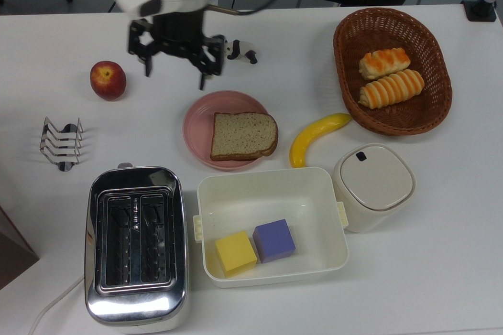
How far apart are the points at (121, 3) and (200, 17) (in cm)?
11.3
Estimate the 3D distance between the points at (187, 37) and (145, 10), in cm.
8.5
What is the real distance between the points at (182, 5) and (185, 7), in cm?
0.5
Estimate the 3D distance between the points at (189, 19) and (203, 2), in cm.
3.1
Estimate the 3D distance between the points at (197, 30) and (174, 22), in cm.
4.1
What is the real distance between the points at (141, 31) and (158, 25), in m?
0.065
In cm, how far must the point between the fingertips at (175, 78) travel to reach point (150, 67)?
4.5
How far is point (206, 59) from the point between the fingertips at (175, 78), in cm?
7.0
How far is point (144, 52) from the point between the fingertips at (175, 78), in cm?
7.4
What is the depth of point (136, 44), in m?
0.668
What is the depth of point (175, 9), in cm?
54.2
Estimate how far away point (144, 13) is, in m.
0.525
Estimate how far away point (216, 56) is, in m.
0.635
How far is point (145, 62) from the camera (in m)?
0.681
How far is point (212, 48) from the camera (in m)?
0.634
